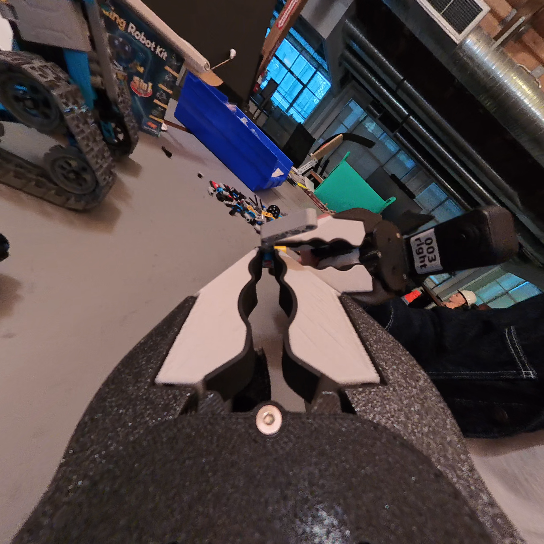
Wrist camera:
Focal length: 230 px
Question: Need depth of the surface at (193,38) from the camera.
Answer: It's about 359mm away.

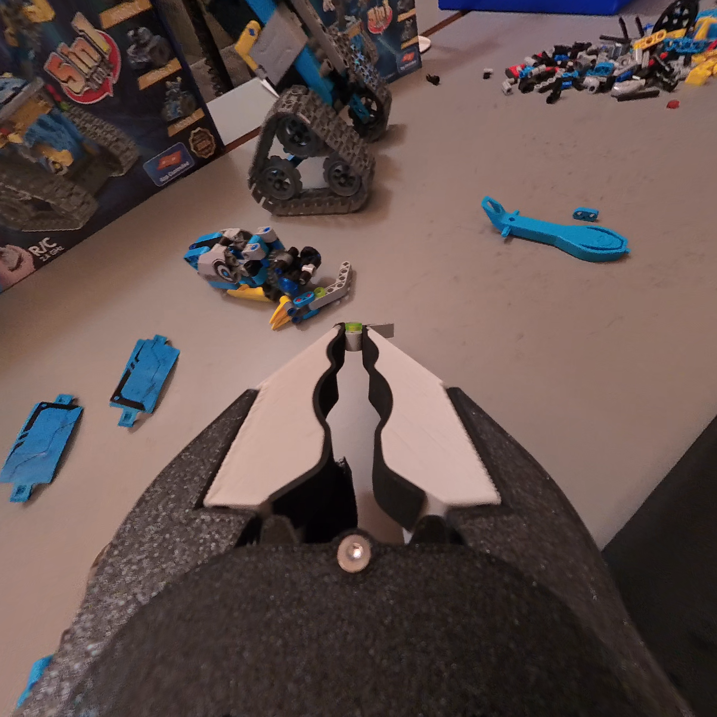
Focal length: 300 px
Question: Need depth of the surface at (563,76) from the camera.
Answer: It's about 317mm away.

